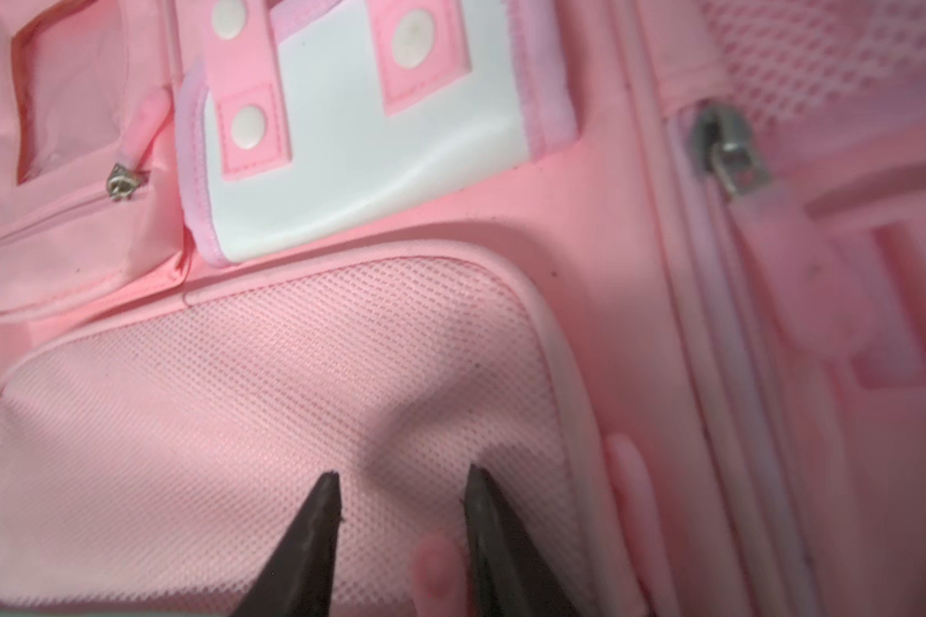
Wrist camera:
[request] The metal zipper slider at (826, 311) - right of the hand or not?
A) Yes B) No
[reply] A)
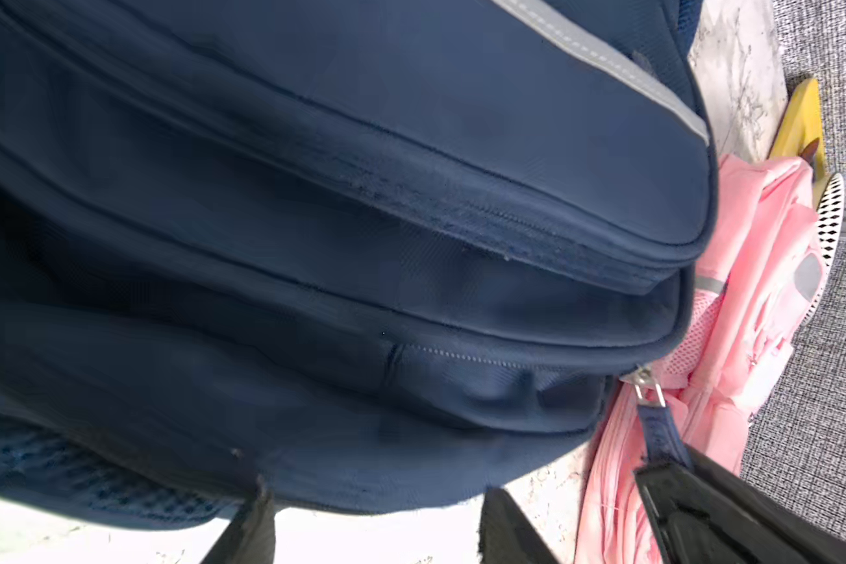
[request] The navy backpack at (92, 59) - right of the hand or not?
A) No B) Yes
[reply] A)
